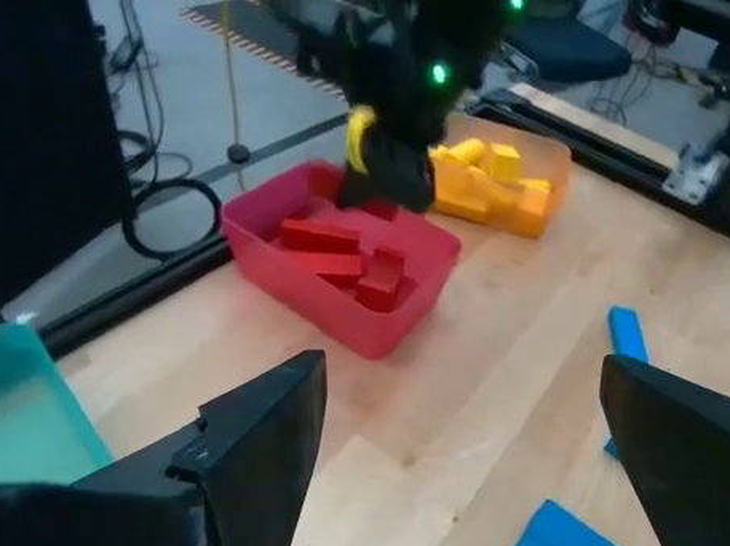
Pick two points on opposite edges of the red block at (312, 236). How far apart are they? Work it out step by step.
True size ≈ 7.5 cm
Opposite edges: (280, 233), (358, 241)
Size in the image = sqrt((358 - 280)^2 + (241 - 233)^2) = 78 px
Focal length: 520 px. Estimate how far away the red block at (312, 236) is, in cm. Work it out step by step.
Depth = focal length * true size / size in the image = 520 * 7.5 / 78 = 50.0 cm
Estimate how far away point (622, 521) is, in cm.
37.2
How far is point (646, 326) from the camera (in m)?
0.522
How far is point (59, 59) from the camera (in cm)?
124.5
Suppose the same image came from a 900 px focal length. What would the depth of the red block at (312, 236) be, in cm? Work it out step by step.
Depth = focal length * true size / size in the image = 900 * 7.5 / 78 = 86.5 cm
